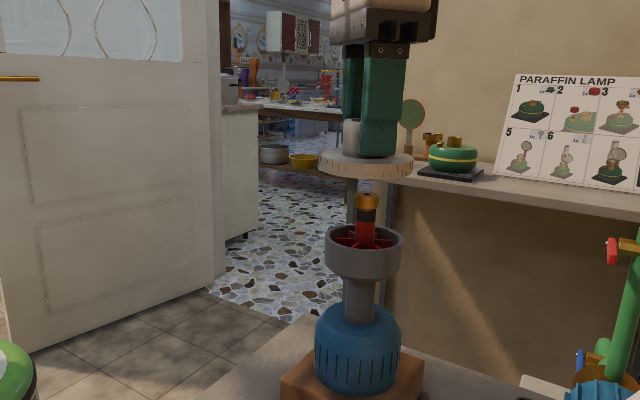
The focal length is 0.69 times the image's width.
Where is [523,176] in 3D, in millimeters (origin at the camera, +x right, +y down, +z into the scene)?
(525, -61, 1143)

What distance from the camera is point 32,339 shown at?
65.92 inches

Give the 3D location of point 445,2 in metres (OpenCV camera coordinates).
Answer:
(0.381, -0.599, 1.342)

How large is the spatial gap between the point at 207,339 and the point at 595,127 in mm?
1554

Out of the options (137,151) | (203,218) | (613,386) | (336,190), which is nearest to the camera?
(613,386)

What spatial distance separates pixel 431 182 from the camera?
1109 mm

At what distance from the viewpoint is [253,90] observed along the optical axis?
7.294 meters

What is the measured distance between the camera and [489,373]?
1.525 meters

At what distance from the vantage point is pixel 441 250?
152.0cm

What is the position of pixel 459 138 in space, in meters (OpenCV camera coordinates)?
(0.358, -0.158, 1.137)

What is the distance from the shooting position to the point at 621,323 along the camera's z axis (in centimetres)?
70.9

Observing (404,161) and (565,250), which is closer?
(404,161)

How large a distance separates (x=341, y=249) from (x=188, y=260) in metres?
1.886

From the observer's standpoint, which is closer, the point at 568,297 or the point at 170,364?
the point at 568,297

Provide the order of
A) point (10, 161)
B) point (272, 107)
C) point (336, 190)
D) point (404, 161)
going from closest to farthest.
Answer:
point (404, 161)
point (10, 161)
point (272, 107)
point (336, 190)

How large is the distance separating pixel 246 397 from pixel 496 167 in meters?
0.951

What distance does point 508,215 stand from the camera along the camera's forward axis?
138.0cm

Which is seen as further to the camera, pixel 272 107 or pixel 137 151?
pixel 272 107

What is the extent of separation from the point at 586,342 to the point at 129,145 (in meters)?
1.772

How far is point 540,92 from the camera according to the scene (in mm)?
1188

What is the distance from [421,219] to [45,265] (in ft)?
4.568

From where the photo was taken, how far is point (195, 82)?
1.971 m

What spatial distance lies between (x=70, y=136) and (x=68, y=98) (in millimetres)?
136
